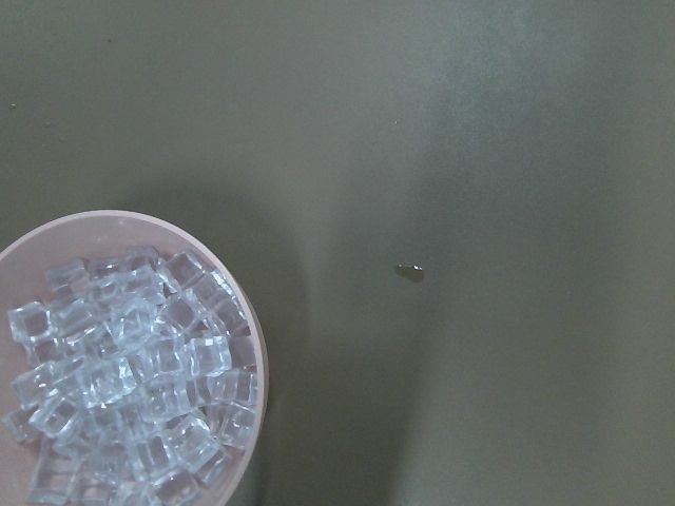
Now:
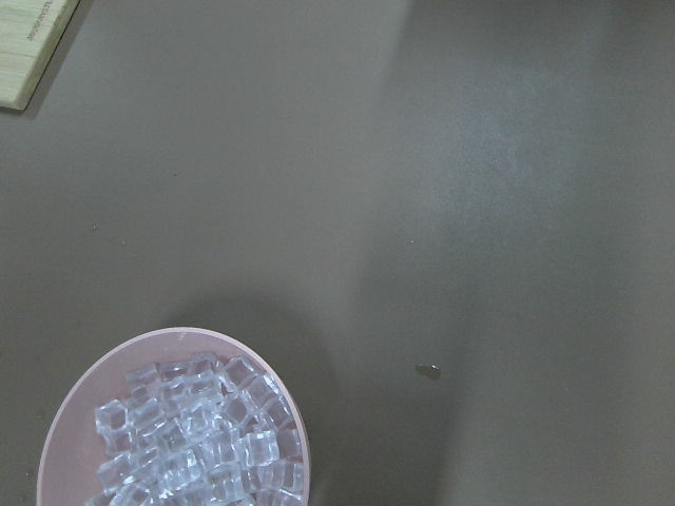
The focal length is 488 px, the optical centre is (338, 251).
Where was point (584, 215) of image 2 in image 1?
[602, 91]
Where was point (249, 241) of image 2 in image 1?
[200, 122]
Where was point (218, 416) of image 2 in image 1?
[160, 321]
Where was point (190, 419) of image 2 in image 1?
[122, 322]
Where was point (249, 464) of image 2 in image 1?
[194, 374]
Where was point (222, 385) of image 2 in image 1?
[163, 285]
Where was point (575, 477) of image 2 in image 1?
[572, 389]
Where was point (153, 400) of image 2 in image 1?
[80, 301]
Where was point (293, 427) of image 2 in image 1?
[249, 333]
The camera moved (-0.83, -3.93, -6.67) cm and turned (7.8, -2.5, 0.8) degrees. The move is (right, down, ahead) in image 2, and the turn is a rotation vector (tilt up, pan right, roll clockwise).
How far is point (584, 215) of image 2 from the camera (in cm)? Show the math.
In image 1: (602, 91)
Lens distortion: small
With the camera's turn undone = (602, 91) rotated by (-7.8, 2.5, -0.8) degrees = (618, 155)
Shift in y = 155 - 215 = -60 px
Pixels from centre = 155 - 251 = -96 px
Depth = (focal length * move down - pixels from centre * move ahead) / shift = (488 * (-3.93) - (-96) * (-6.67)) / (-60) = (-1917.84 - 640.32) / (-60) = -2558.16 / (-60) = 42.6 cm
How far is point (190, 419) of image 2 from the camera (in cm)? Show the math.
In image 1: (122, 322)
Lens distortion: small
With the camera's turn undone = (122, 322) rotated by (-7.8, 2.5, -0.8) degrees = (143, 393)
Shift in x = 143 - 190 = -47 px
Pixels from centre = 143 - 338 = -195 px
Depth = (focal length * move right - pixels from centre * move ahead) / shift = (488 * (-0.83) - (-195) * (-6.67)) / (-47) = (-405.04 - 1300.65) / (-47) = -1705.69 / (-47) = 36.3 cm
